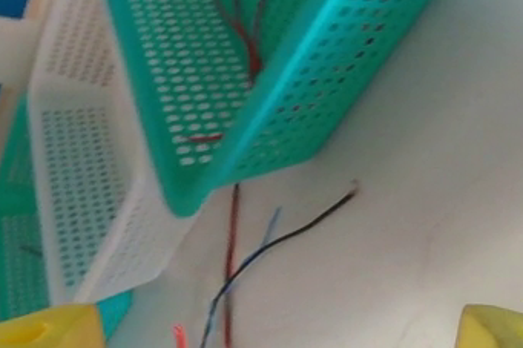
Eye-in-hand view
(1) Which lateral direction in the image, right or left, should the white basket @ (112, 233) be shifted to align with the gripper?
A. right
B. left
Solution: A.
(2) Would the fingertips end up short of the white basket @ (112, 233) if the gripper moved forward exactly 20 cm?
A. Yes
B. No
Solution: A.
